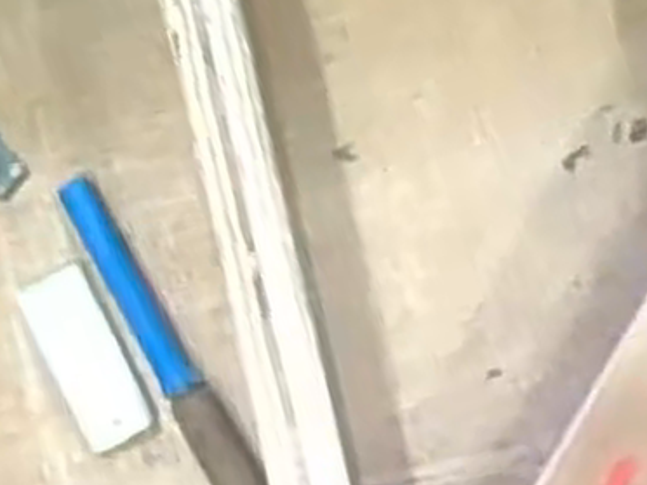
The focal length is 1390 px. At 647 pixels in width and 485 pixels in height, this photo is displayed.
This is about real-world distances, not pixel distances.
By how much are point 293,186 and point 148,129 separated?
0.088 m

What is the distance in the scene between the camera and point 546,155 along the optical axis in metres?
0.783

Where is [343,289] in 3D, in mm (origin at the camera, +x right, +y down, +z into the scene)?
(11, 26, 781)

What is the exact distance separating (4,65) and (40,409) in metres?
0.195

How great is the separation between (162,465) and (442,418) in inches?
6.35

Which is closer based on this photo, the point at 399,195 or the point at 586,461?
the point at 586,461

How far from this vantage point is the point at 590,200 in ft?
2.564

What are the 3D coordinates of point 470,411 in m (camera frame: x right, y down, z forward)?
(0.082, 0.094, 0.782)

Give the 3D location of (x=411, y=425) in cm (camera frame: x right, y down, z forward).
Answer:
(4.9, 10.2, 78.1)

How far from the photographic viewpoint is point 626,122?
2.558 feet

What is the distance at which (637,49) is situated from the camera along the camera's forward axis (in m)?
0.779

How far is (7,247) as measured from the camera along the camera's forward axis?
30.61 inches

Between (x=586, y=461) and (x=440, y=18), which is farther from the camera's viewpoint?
(x=440, y=18)

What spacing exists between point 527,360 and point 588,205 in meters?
0.091

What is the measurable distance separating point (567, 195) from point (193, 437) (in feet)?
0.803

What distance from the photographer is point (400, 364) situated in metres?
0.782

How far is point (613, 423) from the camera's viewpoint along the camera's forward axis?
613mm

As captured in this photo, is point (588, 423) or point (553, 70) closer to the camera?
point (588, 423)

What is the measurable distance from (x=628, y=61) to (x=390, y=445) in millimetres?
246

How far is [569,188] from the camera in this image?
78.1cm

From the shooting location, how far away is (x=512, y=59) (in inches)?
30.92
